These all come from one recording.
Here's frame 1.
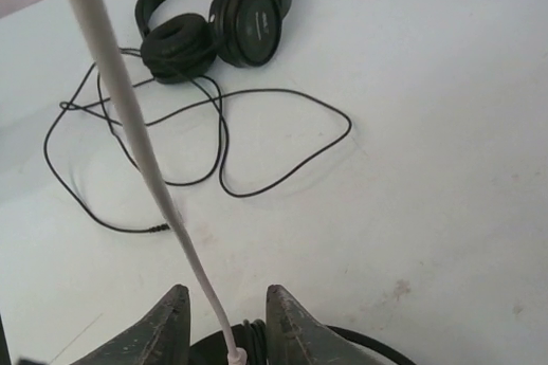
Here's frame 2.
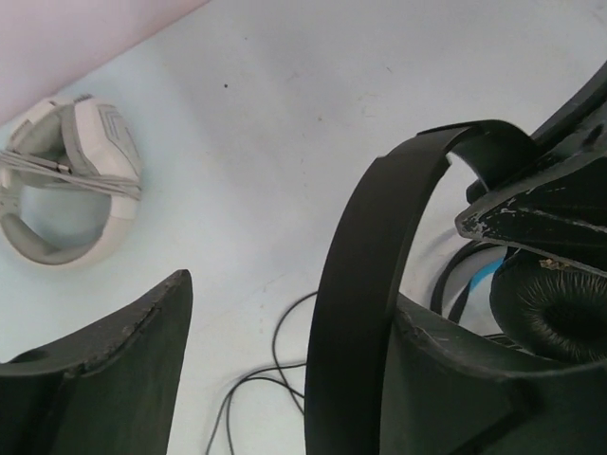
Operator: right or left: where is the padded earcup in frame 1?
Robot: Left
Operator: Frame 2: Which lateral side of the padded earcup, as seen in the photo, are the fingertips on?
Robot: Left
